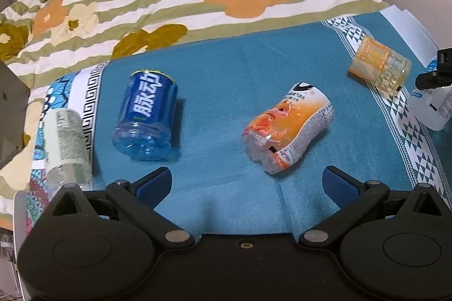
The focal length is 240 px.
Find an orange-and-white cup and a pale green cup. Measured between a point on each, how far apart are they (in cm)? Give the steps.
Orange-and-white cup: at (286, 129), depth ≈ 20.7 cm
Pale green cup: at (66, 145), depth ≈ 20.2 cm
Offset in the image plane ≈ 23.5 cm
Depth offset = 20.7 − 20.2 = 0.5 cm
Distance = √(offset in the image plane² + depth offset²) = √(23.5² + 0.5²) = 23.5 cm
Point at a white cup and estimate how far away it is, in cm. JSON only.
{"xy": [440, 104], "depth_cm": 20.0}
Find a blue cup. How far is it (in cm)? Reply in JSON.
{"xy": [146, 114], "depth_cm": 21.7}
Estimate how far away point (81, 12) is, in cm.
70.8
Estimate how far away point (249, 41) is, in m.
0.341
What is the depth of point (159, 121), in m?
0.223
